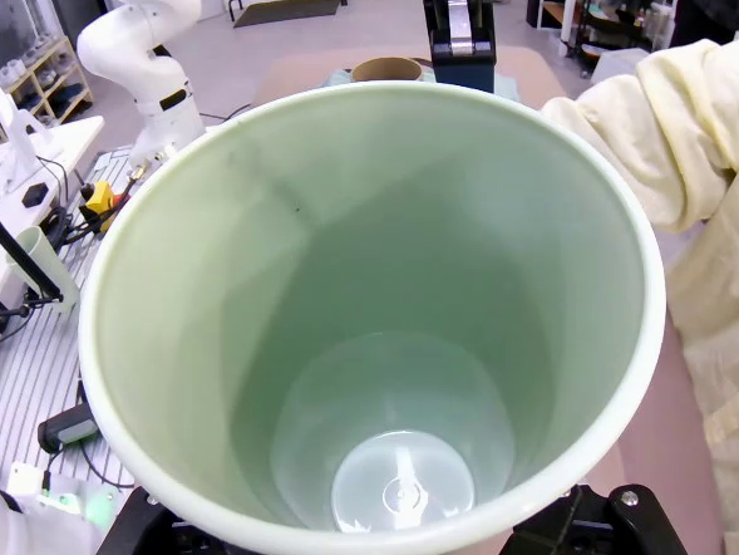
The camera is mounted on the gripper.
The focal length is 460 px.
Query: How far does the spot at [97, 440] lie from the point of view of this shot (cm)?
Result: 57.1 centimetres
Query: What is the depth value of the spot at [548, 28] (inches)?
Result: 118.3 inches
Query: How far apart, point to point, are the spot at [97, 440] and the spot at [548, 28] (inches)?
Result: 147.2 inches
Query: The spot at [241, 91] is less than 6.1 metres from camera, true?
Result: Yes
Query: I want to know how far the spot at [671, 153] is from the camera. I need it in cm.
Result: 29.8 centimetres
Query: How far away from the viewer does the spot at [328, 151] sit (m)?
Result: 0.131 metres
